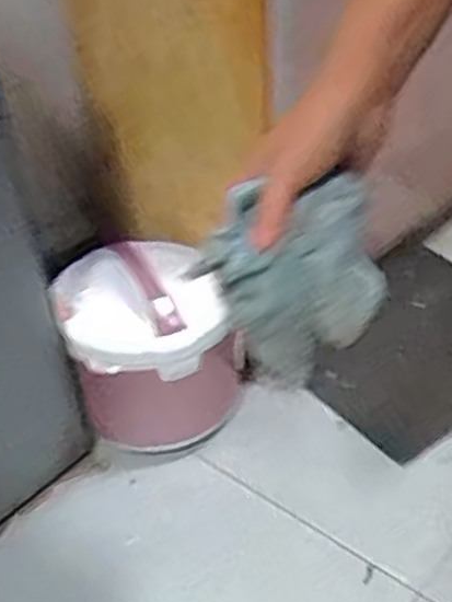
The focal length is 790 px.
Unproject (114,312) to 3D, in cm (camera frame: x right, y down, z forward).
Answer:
(-14.4, 1.8, 107.5)

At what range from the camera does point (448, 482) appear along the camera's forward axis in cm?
109.4

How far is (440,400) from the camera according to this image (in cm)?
135.7

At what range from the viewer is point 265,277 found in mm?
505

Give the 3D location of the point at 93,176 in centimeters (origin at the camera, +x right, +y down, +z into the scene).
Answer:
(-20.5, -19.2, 132.9)

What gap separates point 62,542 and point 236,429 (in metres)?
0.297

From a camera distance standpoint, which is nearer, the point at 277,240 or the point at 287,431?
the point at 277,240

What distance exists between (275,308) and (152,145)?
29.98 inches

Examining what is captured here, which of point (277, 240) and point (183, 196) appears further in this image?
point (183, 196)

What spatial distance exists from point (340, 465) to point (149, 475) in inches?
11.06

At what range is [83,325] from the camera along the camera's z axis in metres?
1.073

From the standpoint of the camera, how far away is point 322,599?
995 mm

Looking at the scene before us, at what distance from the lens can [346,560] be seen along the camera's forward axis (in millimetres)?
1031

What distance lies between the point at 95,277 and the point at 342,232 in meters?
0.689

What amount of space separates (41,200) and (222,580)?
642mm

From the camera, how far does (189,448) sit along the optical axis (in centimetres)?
118.7

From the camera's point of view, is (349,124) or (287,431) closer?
(349,124)

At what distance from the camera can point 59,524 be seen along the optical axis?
1.102 m

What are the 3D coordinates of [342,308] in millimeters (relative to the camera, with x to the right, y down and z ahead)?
(77, 5, 520)

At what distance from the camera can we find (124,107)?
1234 mm

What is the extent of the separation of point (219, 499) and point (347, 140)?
758 millimetres
